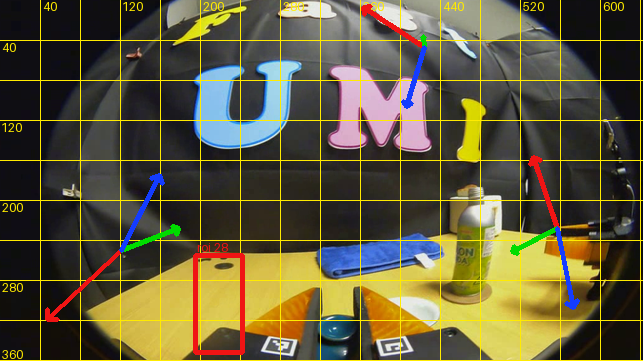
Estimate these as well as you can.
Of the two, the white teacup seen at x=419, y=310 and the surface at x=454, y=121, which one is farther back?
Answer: the surface at x=454, y=121
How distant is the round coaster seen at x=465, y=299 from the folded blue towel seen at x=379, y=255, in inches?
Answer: 10.7 inches
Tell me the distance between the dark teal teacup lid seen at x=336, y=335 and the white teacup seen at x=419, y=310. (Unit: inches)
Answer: 5.7 inches
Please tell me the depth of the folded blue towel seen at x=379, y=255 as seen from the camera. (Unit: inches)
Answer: 17.7 inches
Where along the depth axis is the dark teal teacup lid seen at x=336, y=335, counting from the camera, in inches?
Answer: 3.2 inches
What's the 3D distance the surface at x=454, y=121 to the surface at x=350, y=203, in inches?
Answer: 21.1 inches
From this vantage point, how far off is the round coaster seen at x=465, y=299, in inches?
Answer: 7.3 inches
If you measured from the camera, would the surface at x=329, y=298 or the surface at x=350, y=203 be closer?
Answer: the surface at x=329, y=298
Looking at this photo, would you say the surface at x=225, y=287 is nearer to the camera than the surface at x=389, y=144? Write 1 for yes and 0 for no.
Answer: 1
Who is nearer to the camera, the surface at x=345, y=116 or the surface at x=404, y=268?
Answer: the surface at x=404, y=268
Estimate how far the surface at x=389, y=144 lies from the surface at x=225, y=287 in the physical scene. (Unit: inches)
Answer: 24.1 inches
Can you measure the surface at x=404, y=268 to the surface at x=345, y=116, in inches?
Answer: 19.1 inches
